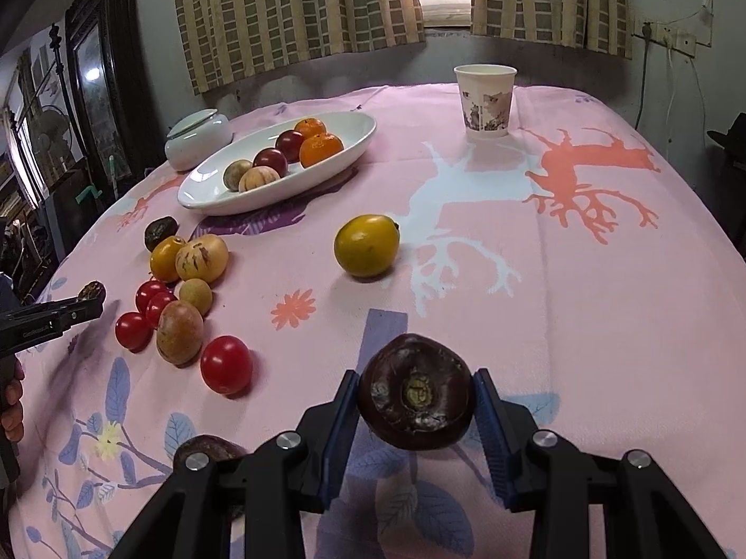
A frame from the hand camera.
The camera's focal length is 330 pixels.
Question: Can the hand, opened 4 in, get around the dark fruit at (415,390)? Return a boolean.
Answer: true

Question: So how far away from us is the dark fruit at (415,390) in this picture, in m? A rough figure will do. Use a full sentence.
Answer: From the viewpoint of this photo, the dark fruit at (415,390) is 0.10 m away.

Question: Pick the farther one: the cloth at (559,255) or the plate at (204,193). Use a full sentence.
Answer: Of the cloth at (559,255) and the plate at (204,193), the one with the larger depth is the plate.

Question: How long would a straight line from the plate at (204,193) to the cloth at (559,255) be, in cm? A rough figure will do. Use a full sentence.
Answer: The distance of the plate at (204,193) from the cloth at (559,255) is about 39 cm.

